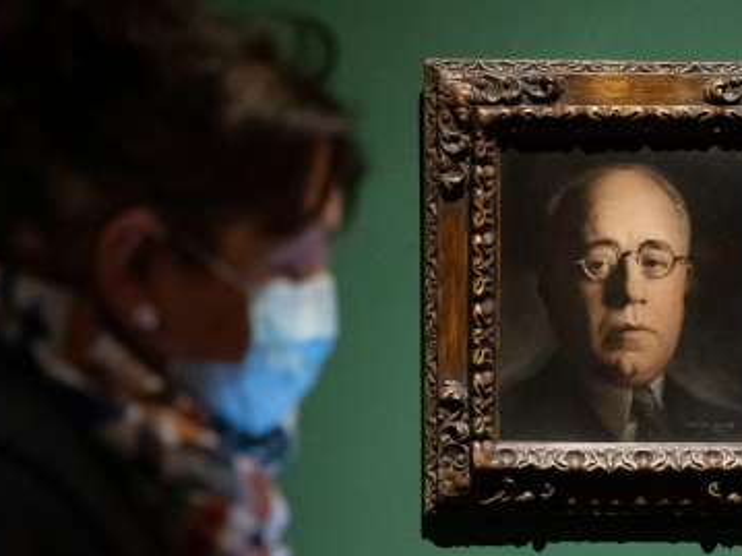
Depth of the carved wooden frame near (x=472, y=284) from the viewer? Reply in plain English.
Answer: The estimated depth of the carved wooden frame near (x=472, y=284) from the camera is 172.3 cm.
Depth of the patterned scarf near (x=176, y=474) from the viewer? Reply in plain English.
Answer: The estimated depth of the patterned scarf near (x=176, y=474) from the camera is 105.0 cm.
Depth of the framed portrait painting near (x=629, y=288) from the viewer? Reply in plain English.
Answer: The estimated depth of the framed portrait painting near (x=629, y=288) from the camera is 173.4 cm.
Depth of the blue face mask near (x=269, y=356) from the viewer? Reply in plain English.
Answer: The estimated depth of the blue face mask near (x=269, y=356) from the camera is 118.6 cm.
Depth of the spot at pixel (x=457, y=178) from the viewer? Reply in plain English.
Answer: The estimated depth of the spot at pixel (x=457, y=178) from the camera is 171.4 cm.
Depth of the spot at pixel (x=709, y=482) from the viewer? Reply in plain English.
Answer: The estimated depth of the spot at pixel (x=709, y=482) from the camera is 174.6 cm.
